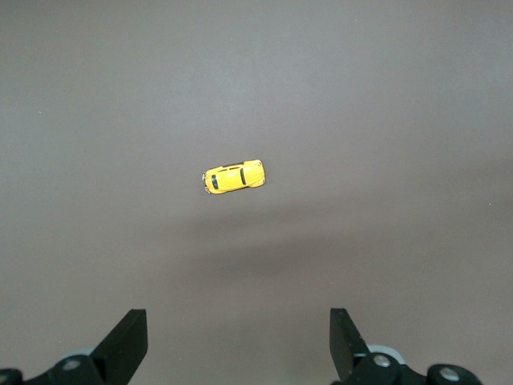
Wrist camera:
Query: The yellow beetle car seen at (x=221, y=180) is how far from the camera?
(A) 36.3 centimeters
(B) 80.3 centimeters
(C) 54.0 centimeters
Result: C
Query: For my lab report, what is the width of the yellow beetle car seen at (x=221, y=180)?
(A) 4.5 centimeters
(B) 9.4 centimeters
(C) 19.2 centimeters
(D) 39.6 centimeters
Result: A
